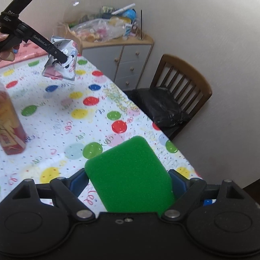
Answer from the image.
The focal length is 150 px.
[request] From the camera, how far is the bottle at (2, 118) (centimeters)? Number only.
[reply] 19
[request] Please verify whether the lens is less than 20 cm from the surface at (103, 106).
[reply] no
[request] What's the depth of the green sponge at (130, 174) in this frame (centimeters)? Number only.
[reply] 12
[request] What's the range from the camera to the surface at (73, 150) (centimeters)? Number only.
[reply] 32
